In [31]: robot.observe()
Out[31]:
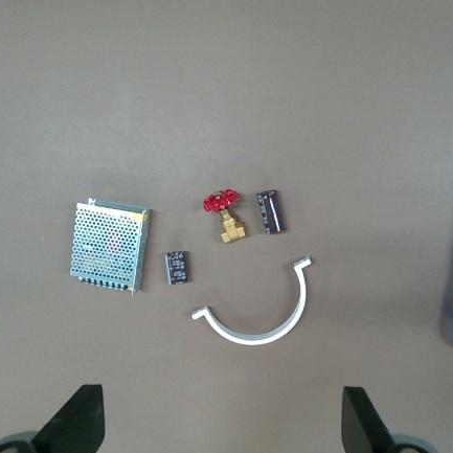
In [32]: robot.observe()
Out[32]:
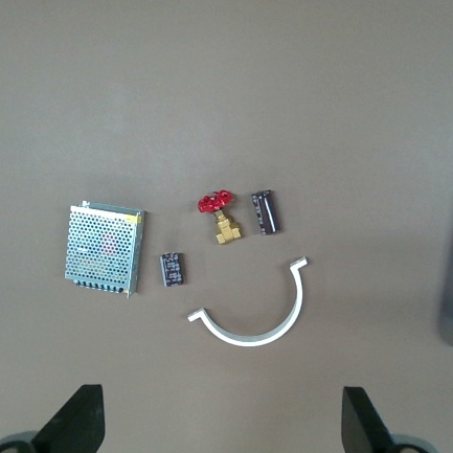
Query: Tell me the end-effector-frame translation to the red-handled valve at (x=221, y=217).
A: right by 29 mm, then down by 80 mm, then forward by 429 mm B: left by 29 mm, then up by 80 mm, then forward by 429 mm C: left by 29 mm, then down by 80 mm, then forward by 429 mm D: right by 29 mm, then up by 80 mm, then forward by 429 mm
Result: B: left by 29 mm, then up by 80 mm, then forward by 429 mm
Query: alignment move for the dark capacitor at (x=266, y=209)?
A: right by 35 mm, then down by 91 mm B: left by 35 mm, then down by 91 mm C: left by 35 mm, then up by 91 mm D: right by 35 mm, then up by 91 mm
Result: D: right by 35 mm, then up by 91 mm
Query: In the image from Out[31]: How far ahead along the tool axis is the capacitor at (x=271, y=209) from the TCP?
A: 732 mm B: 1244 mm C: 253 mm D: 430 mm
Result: D: 430 mm
